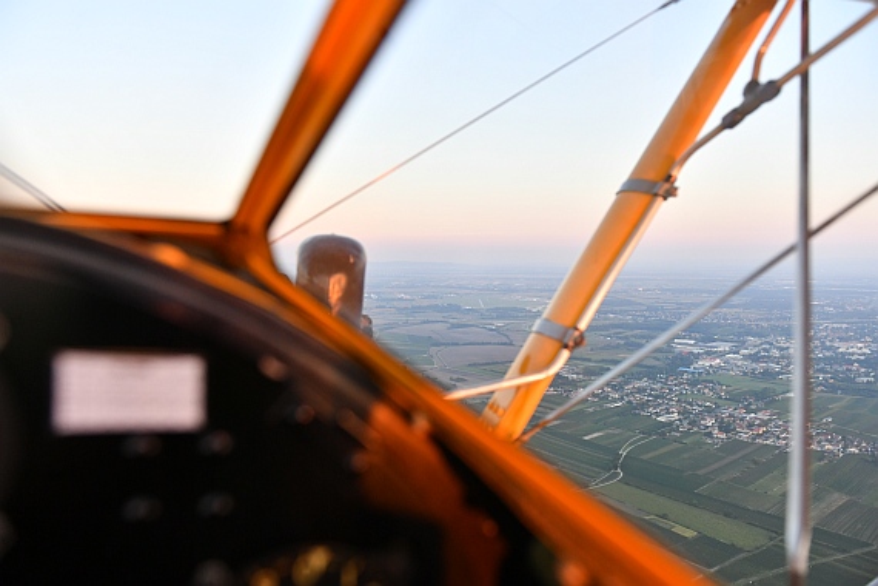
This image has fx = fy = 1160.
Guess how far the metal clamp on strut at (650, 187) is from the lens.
1.57 m
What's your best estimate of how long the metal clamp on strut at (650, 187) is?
0.07 m
